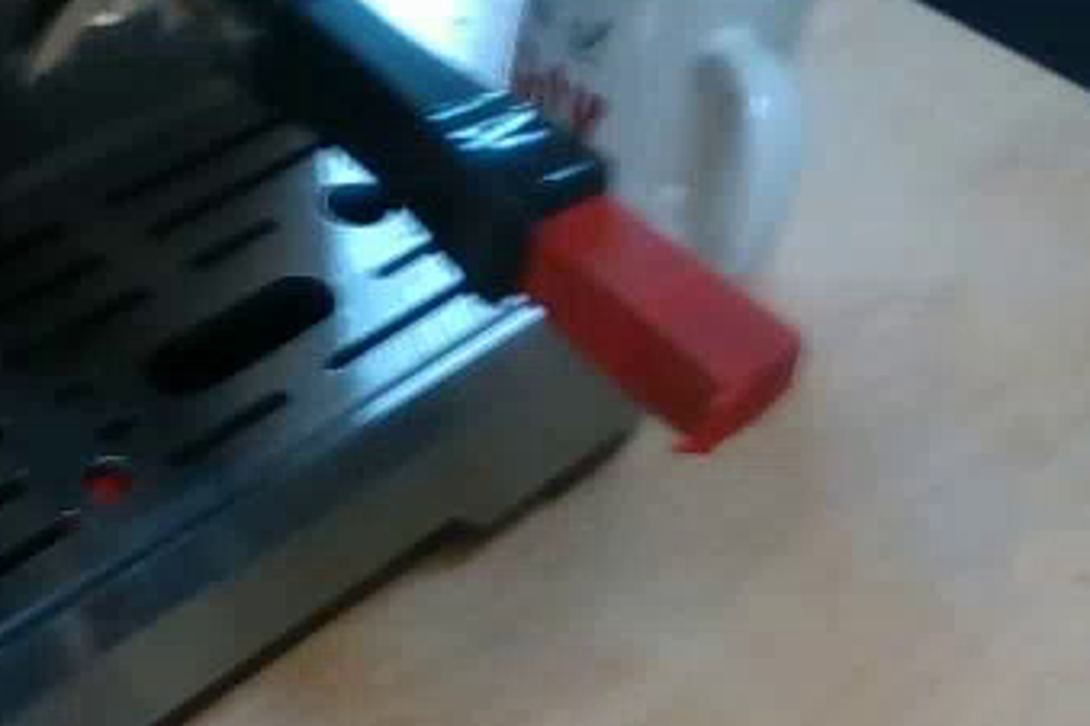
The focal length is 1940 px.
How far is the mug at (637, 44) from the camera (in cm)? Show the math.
Actual span: about 8.1 cm
Edges: (521, 19), (795, 78)
Span in the image = sqrt((795 - 521)^2 + (78 - 19)^2) = 280 px
Distance = focal length * actual span / span in the image = 1940 * 8.1 / 280 = 56.1 cm
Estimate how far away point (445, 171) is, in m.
0.33
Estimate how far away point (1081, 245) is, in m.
0.61
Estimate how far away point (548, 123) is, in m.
0.34
